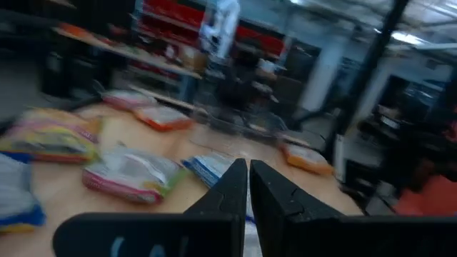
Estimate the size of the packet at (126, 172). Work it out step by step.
Real size ≈ 12.6 cm
Endpoints: (91, 163), (174, 186)
Size in pixels = √((174 − 91)² + (186 − 163)²) = 86 px
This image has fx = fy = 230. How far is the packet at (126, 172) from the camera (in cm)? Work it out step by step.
Depth = focal length × real size ÷ size in pixels = 230 × 12.6 ÷ 86 = 33.7 cm
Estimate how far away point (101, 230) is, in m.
0.03
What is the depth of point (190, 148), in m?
0.57
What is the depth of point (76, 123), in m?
0.39
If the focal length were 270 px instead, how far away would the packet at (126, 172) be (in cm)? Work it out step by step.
Depth = focal length × real size ÷ size in pixels = 270 × 12.6 ÷ 86 = 39.6 cm
